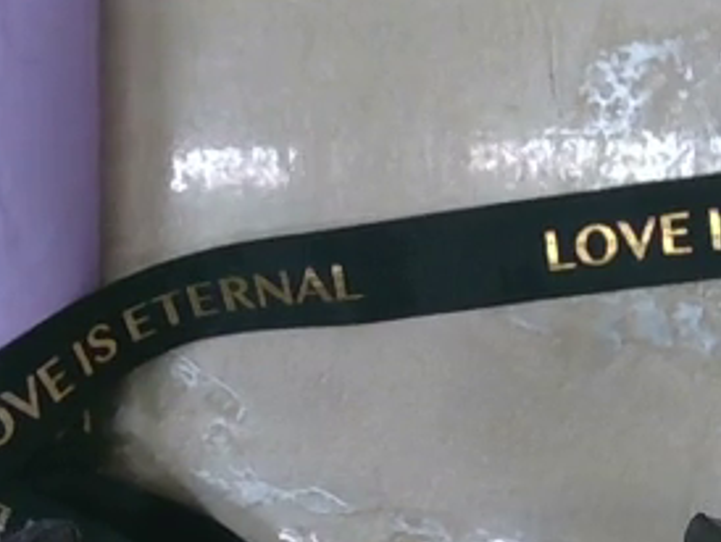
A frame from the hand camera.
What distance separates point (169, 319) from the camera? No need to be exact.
27 centimetres
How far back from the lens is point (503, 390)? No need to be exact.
26 centimetres
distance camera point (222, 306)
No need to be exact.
27 centimetres
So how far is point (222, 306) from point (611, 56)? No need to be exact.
11 centimetres
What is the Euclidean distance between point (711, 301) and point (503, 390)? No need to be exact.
5 centimetres
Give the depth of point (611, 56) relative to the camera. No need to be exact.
25 centimetres
